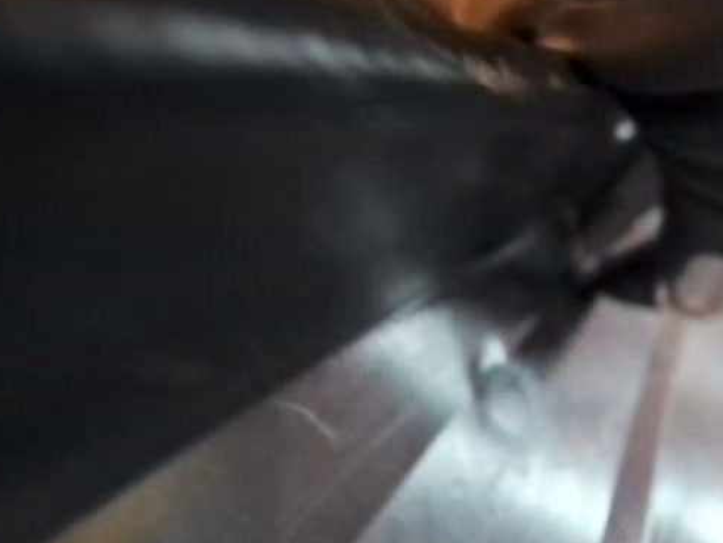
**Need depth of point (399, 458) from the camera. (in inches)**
2.8in

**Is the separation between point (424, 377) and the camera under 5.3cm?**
Nope

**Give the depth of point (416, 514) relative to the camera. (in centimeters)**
6.6cm

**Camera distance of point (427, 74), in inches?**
2.2in

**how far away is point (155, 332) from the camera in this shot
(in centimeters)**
5.3cm

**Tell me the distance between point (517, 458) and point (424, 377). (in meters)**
0.023m

